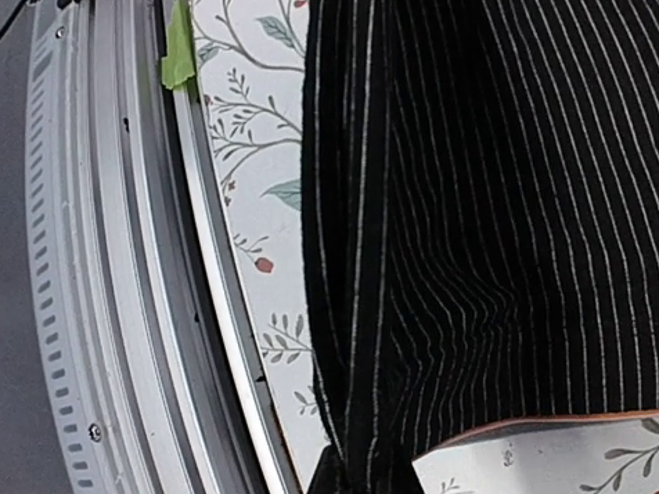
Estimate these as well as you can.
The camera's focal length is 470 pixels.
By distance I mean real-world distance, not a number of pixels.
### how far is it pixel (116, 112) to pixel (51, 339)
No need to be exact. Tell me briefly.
Close to 14 centimeters.

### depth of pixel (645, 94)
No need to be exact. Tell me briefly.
Around 12 centimeters.

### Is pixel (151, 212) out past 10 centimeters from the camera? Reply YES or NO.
YES

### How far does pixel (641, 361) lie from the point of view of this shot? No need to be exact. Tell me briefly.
About 12 centimeters from the camera.

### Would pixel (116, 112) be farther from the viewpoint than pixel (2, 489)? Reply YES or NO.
NO

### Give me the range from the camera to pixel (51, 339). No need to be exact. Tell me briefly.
25 centimeters or so.

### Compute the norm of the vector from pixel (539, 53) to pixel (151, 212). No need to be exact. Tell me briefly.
Best guess: 18 centimeters.

